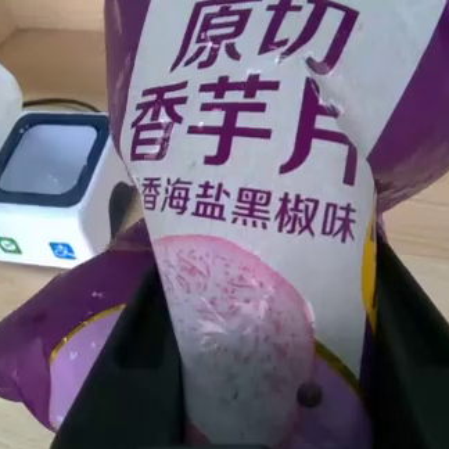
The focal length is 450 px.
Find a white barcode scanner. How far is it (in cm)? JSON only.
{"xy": [51, 203], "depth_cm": 31.1}
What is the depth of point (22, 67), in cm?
55.7
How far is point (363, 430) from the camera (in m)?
0.08
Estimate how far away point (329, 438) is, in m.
0.08
